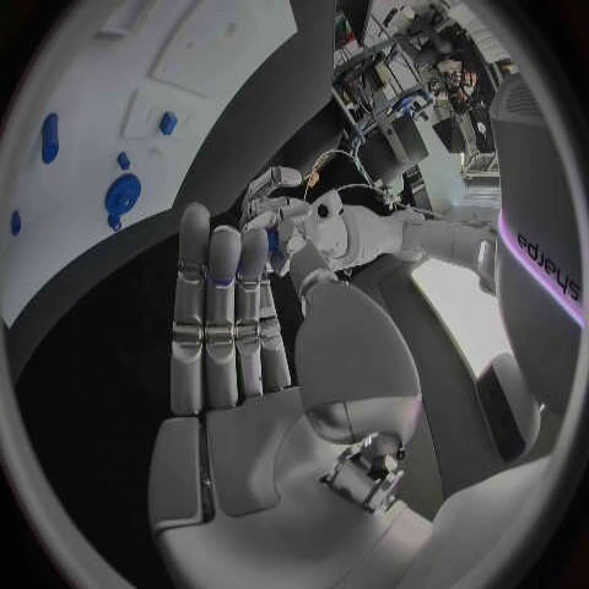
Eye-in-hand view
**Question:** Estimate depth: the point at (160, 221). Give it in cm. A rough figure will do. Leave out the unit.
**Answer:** 32

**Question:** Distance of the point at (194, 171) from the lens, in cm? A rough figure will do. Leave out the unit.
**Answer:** 30

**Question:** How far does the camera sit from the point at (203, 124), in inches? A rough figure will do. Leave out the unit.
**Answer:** 8

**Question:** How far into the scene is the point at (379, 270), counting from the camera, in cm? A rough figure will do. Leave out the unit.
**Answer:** 272

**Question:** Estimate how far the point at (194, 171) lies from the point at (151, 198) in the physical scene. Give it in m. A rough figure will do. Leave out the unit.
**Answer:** 0.11

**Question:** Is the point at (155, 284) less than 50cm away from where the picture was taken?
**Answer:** Nope.

